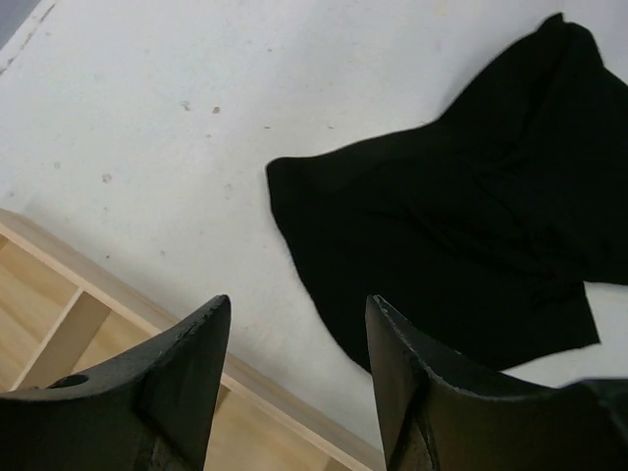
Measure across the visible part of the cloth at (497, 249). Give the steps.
True span ≈ 19.6 cm
Opposite edges: (432, 122), (551, 353)
Apparent span = √((551 − 432)² + (353 − 122)²) = 260 px
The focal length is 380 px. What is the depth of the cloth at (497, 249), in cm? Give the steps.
Depth = focal length × true span / apparent span = 380 × 19.6 / 260 = 28.6 cm
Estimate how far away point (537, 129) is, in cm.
30.2
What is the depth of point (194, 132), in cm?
32.1
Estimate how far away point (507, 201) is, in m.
0.289
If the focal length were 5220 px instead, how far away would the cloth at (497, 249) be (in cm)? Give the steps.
Depth = focal length × true span / apparent span = 5220 × 19.6 / 260 = 393.5 cm
